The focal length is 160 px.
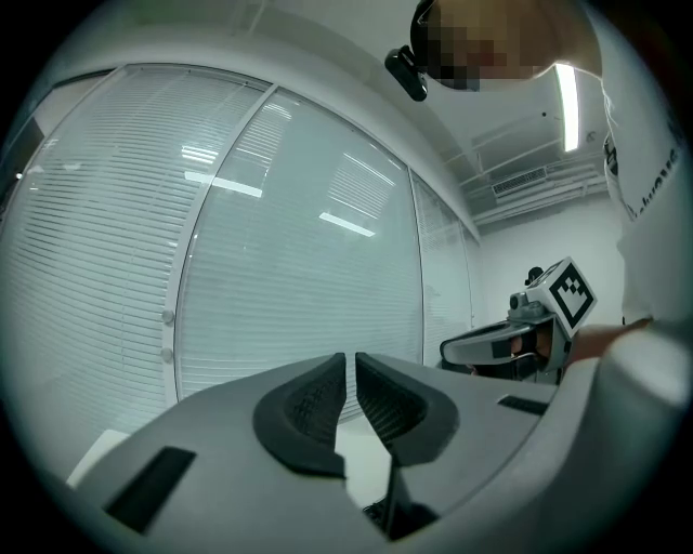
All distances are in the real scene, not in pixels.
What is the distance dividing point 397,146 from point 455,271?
1.146m

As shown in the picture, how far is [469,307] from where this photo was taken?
144.7cm

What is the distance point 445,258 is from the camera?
1.210 metres

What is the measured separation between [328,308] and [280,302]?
0.171 m

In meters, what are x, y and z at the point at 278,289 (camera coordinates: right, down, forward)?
(-0.215, 0.049, 0.489)

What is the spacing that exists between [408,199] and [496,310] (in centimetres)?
216.7

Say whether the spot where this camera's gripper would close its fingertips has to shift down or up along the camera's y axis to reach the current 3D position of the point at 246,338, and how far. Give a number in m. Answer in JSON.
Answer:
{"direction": "down", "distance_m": 0.131}

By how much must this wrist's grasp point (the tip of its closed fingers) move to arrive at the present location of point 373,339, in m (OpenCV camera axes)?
(0.103, 0.229, 0.562)

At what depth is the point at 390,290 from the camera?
30.57 inches

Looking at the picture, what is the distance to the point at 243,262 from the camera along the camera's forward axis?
44.0 cm

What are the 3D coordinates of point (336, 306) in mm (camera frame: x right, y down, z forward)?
(-41, 121, 595)

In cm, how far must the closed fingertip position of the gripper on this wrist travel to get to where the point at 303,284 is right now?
45.8

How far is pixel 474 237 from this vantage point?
6.359ft

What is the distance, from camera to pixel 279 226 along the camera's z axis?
1.703ft

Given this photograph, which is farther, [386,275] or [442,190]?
[442,190]

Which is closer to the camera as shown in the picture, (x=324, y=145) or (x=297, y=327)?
(x=297, y=327)

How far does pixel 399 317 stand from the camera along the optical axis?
78.7 centimetres

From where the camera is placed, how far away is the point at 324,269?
592mm

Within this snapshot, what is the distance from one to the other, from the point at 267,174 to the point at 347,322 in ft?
2.050

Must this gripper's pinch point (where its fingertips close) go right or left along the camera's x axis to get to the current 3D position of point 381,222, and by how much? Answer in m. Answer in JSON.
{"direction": "right", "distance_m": 0.169}

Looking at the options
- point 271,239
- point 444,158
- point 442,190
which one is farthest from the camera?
point 444,158

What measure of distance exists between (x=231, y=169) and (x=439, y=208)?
1526 millimetres

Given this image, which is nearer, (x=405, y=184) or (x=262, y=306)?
(x=262, y=306)

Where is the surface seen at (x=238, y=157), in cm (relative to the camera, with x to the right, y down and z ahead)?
(-38.0, -41.0, 43.7)

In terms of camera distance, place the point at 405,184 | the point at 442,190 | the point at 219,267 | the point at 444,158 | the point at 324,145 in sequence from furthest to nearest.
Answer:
the point at 444,158, the point at 442,190, the point at 405,184, the point at 324,145, the point at 219,267

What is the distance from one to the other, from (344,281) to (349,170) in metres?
0.556

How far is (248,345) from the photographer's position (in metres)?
0.405
